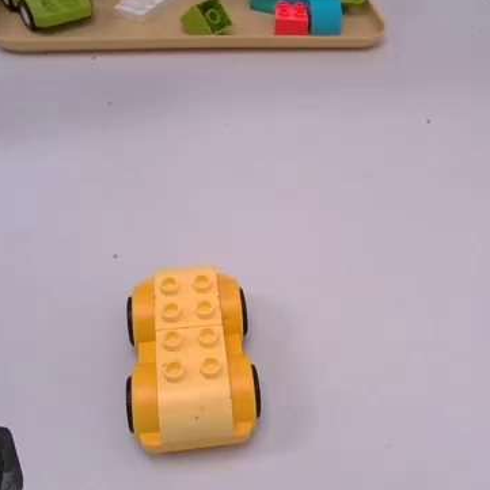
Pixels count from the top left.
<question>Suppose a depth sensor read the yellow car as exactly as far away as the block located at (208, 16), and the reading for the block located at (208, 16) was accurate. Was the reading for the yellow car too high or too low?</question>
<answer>Too high</answer>
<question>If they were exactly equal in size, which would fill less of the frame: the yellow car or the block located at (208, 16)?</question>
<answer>The block</answer>
